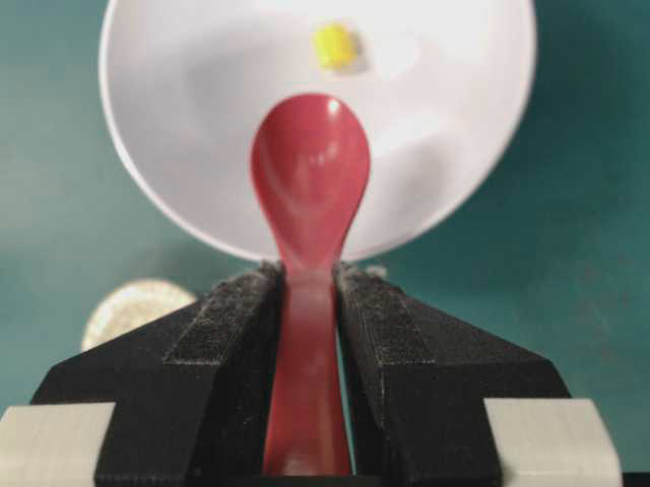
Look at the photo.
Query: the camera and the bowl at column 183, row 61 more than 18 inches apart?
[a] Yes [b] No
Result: [b] No
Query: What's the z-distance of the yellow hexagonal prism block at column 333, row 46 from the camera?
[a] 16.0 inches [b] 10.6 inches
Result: [b] 10.6 inches
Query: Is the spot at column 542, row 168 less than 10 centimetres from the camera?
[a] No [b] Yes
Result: [a] No
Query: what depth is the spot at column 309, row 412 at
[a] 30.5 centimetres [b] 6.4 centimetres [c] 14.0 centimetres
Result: [c] 14.0 centimetres
